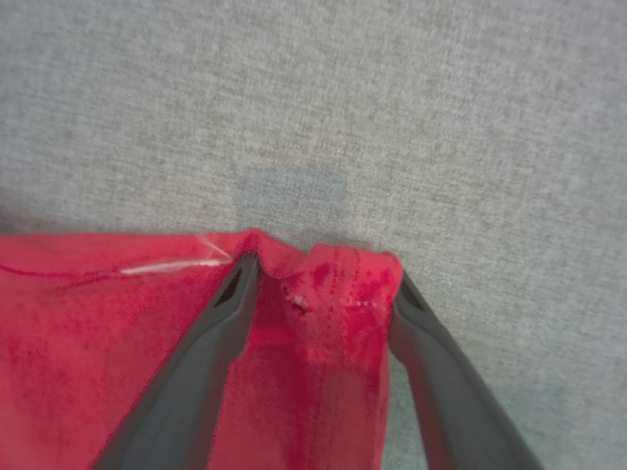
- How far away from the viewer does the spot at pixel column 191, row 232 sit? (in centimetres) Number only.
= 9.6
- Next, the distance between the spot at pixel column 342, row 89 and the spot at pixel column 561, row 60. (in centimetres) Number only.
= 6.8
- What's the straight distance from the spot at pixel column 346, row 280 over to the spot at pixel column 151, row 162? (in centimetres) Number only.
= 6.7
